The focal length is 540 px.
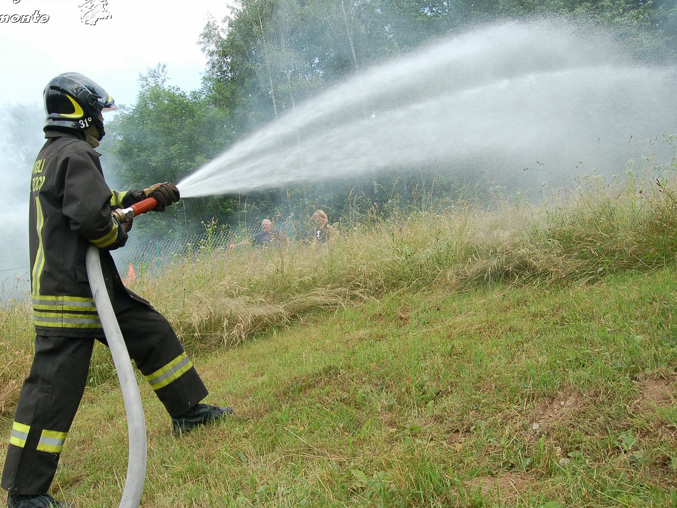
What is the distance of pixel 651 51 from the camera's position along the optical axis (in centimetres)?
1839

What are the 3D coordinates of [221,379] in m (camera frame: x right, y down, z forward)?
(-0.98, 1.04, 4.46)

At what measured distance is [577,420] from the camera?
255 centimetres

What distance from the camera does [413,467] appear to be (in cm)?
232

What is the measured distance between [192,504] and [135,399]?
56 centimetres

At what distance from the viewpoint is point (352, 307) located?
5.64 m

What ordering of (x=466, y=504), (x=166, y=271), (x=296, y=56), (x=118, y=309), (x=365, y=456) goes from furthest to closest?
(x=296, y=56) → (x=166, y=271) → (x=118, y=309) → (x=365, y=456) → (x=466, y=504)

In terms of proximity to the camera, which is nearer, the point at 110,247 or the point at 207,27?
the point at 110,247

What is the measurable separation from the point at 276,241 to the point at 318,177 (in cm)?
104

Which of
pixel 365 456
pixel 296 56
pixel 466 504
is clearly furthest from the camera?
pixel 296 56

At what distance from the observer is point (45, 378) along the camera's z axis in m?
2.79

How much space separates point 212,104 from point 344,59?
6658 millimetres

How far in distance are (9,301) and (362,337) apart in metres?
4.15

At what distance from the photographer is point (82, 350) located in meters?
2.93

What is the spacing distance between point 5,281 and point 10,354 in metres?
1.95

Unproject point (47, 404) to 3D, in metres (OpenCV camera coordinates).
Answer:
(-1.53, 0.79, 2.76)

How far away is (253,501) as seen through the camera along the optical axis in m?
2.43

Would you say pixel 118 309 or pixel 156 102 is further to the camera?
pixel 156 102

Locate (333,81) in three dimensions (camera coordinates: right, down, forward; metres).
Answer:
(-0.20, -6.83, 21.49)

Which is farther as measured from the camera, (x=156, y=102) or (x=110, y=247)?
(x=156, y=102)

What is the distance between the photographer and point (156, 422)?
366 centimetres

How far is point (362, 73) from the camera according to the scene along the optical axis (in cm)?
1899

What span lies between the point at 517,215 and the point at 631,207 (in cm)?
114
